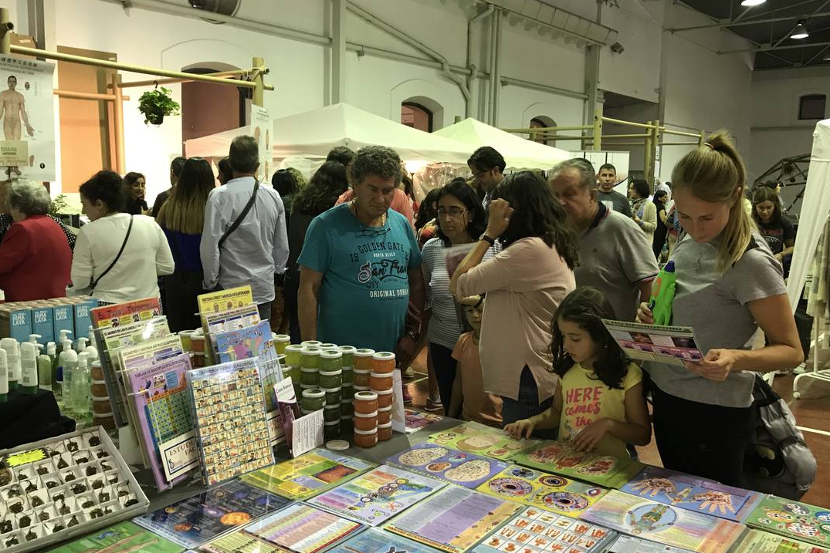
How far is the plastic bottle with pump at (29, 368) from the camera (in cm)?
179.6
